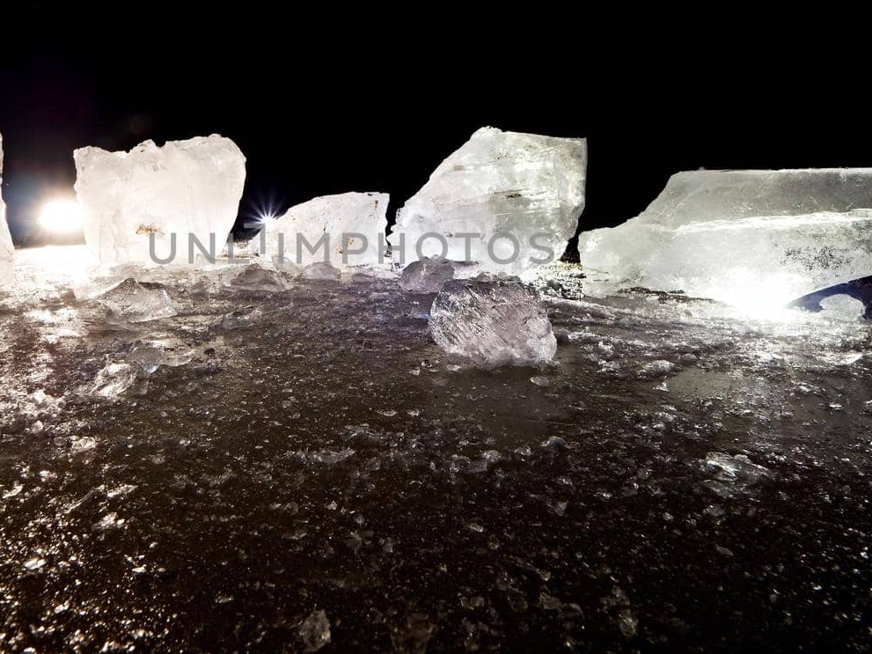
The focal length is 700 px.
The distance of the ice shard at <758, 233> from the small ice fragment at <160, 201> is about 0.692 m.
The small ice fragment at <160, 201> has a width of 0.217 m.
